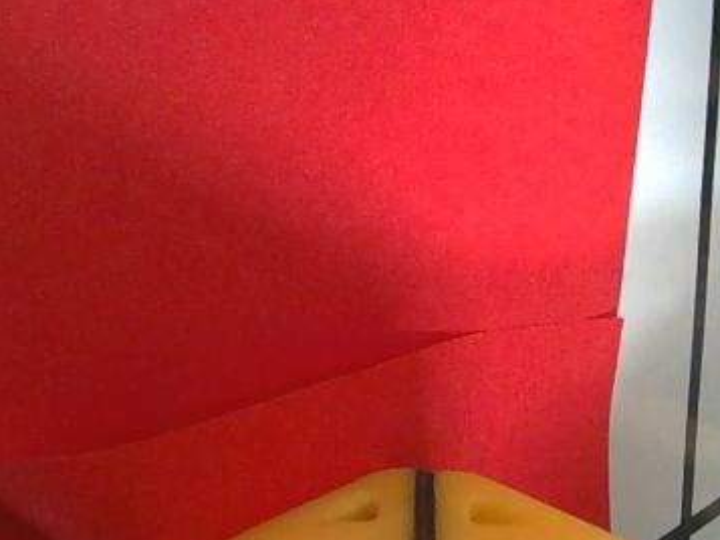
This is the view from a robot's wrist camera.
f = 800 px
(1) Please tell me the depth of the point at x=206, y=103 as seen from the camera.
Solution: around 7.2 centimetres
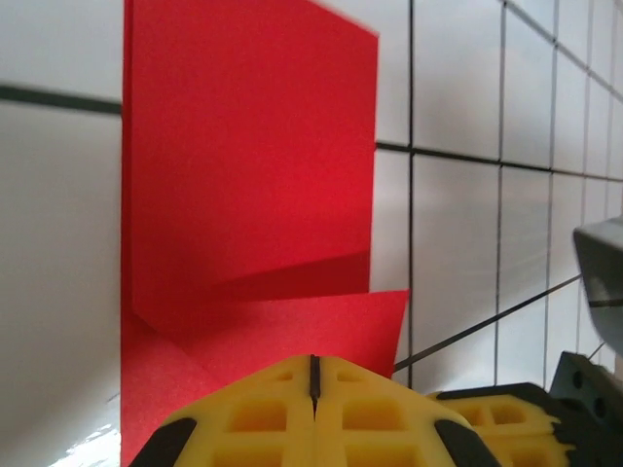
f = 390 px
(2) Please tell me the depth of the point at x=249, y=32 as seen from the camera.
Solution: around 11.8 centimetres
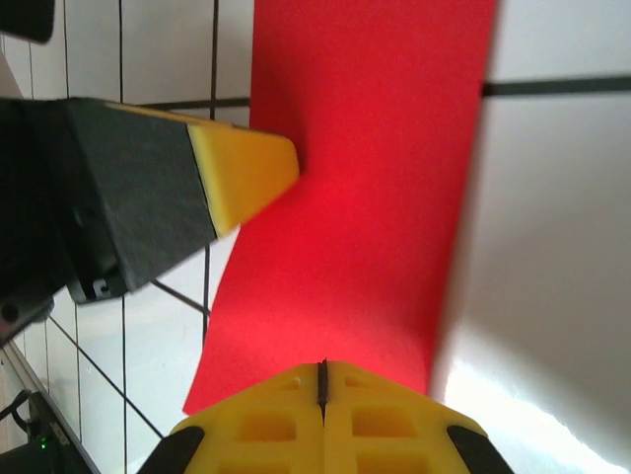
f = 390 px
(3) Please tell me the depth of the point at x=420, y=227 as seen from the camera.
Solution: around 11.5 centimetres
